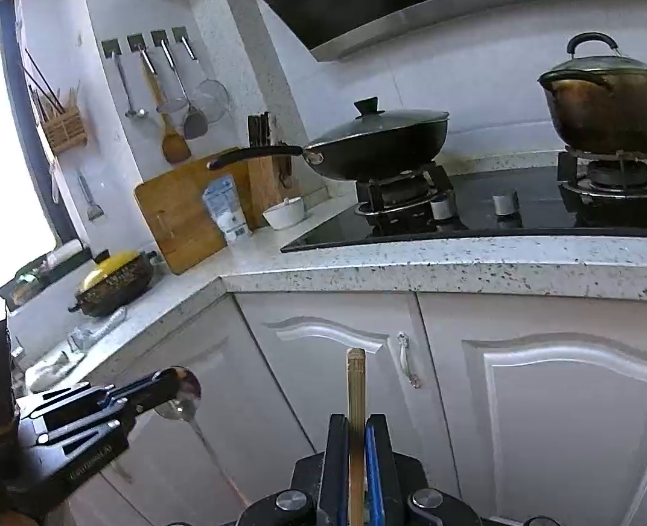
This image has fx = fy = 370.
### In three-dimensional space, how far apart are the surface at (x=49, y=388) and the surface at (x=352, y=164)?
73.7 cm

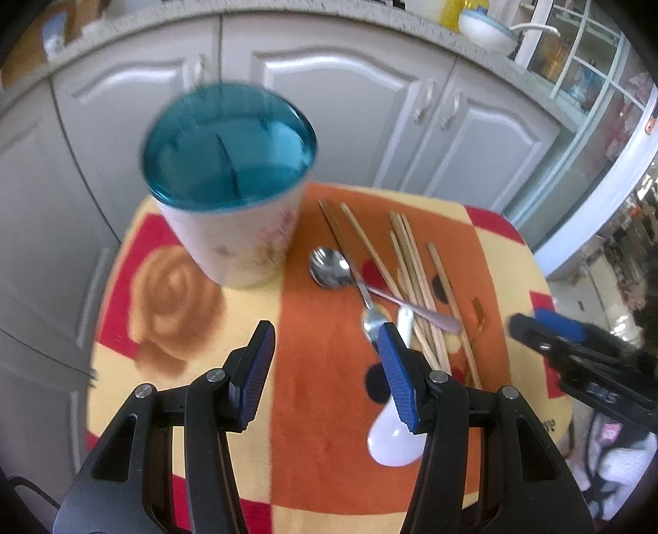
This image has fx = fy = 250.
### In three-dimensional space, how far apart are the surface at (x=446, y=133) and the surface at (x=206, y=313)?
59.7 cm

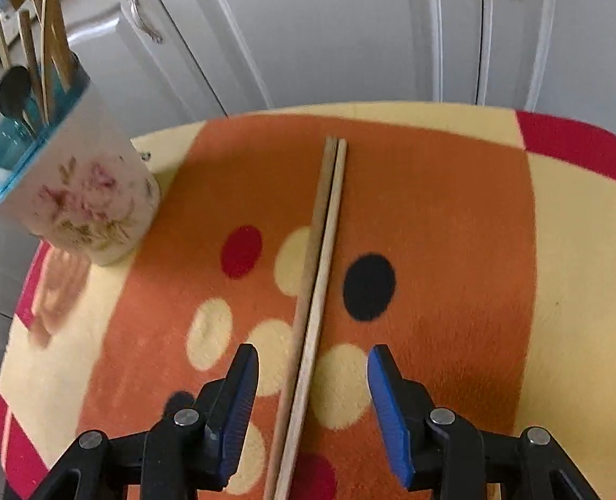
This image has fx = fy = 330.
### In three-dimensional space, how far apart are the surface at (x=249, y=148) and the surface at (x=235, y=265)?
10.0 cm

